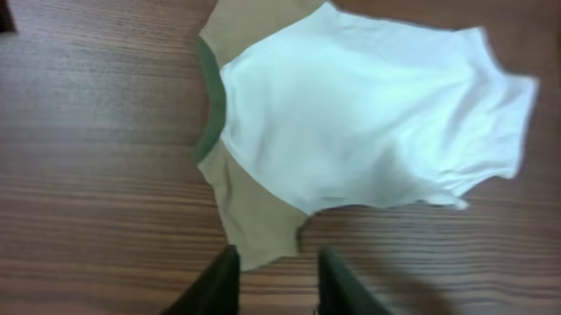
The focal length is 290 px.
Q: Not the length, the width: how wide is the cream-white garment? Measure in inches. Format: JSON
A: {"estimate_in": 8.1}
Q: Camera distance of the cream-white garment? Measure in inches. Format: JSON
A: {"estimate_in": 12.6}
